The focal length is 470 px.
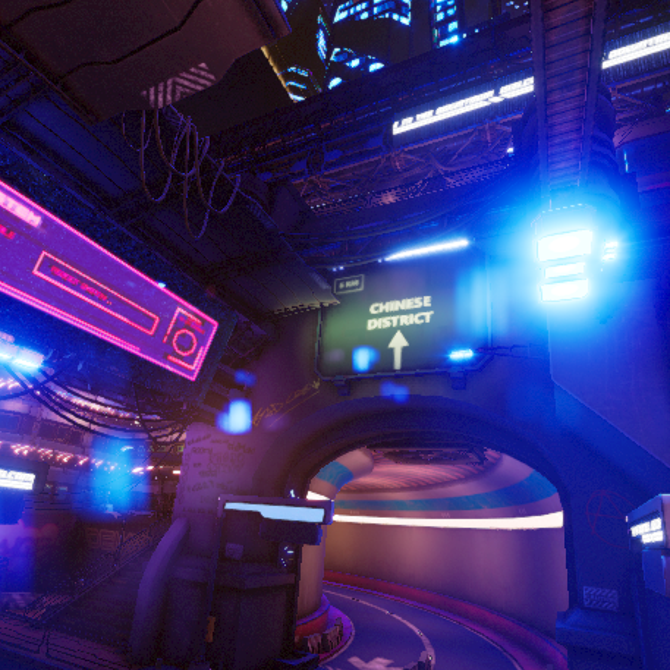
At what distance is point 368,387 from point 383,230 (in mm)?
7010

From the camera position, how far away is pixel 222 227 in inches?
643

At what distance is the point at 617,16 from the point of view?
130ft

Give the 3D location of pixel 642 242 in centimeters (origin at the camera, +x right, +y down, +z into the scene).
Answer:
(841, -243, 1375)

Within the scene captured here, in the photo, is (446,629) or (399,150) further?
(399,150)

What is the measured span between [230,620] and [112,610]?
30.4 ft

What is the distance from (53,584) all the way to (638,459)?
1499 inches

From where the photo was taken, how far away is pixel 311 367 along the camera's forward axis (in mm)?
22532

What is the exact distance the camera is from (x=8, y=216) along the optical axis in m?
12.4

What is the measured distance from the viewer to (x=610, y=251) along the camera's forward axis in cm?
1103

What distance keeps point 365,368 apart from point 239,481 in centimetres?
815

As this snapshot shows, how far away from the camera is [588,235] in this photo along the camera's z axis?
7.54ft

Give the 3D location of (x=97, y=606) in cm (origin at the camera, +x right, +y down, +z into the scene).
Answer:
(-1311, 1498, 2371)

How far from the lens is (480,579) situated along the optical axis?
3937 cm

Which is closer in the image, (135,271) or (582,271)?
(582,271)

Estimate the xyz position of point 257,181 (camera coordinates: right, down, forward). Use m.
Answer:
(-4.60, -8.76, 28.14)

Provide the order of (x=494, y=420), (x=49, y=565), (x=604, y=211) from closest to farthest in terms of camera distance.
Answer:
(x=604, y=211), (x=494, y=420), (x=49, y=565)

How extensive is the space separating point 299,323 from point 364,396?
5489mm

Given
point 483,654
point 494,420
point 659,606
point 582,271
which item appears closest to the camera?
point 582,271

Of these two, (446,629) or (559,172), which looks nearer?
(559,172)

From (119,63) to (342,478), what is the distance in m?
28.6

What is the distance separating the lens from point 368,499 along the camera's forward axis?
56.0 meters

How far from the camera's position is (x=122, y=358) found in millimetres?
15978
